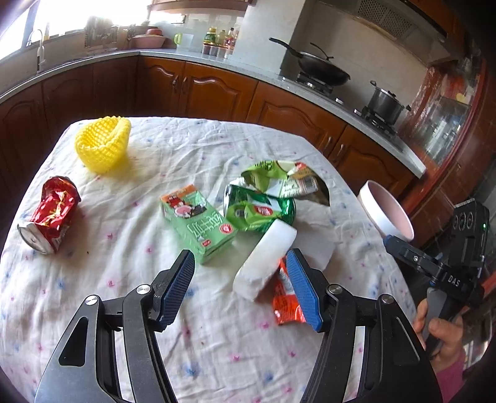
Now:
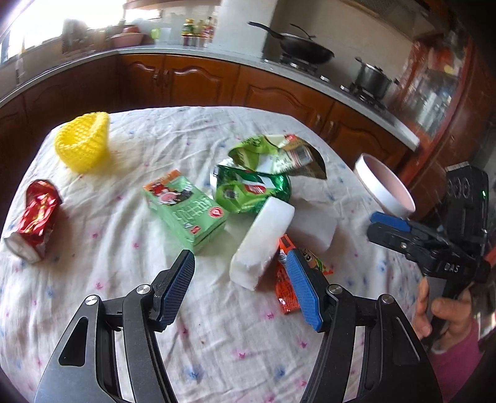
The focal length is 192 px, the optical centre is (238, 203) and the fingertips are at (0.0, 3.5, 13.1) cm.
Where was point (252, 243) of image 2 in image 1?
[256, 261]
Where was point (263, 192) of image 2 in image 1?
[270, 214]
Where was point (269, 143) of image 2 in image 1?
[279, 168]
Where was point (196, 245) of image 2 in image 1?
[205, 257]
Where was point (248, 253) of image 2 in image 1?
[252, 268]
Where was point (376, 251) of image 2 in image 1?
[370, 276]
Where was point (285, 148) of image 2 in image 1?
[294, 176]
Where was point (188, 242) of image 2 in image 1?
[199, 253]
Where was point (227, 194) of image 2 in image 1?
[237, 213]
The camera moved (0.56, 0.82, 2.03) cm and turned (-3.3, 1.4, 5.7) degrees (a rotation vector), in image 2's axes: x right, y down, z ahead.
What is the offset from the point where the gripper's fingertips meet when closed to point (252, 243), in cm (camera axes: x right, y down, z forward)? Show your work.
Match in image 1: (256, 261)
Lens distortion: small
With the camera's turn undone = (256, 261) rotated by (3.3, -1.4, -5.7) degrees = (256, 247)
Shift in x = 256 − 252 = 4 px, too small to triangulate
Depth ≈ 14.9 cm
Right of the camera = (x − centre x) × depth ÷ focal length = (252 − 238) × 14.9 ÷ 192 = 1.1 cm
Down from the camera = (y − centre y) × depth ÷ focal length = (243 − 203) × 14.9 ÷ 192 = 3.1 cm
Offset = (right, down, depth) − fingertips = (1.1, 3.1, 14.9) − (0.0, 3.5, 13.1) = (1.1, -0.4, 1.8) cm
Between the fingers? no
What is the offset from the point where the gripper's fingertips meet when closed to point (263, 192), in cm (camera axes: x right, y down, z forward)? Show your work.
Match in image 1: (270, 214)
Lens distortion: small
With the camera's turn undone = (270, 214) rotated by (3.3, -1.4, -5.7) degrees = (266, 200)
Shift in y = 200 − 192 = 8 px, too small to triangulate
Depth ≈ 20.4 cm
Right of the camera = (x − centre x) × depth ÷ focal length = (263 − 238) × 20.4 ÷ 192 = 2.7 cm
Down from the camera = (y − centre y) × depth ÷ focal length = (192 − 203) × 20.4 ÷ 192 = -1.2 cm
Offset = (right, down, depth) − fingertips = (2.7, -1.2, 20.4) − (0.0, 3.5, 13.1) = (2.7, -4.7, 7.3) cm
Between the fingers? no
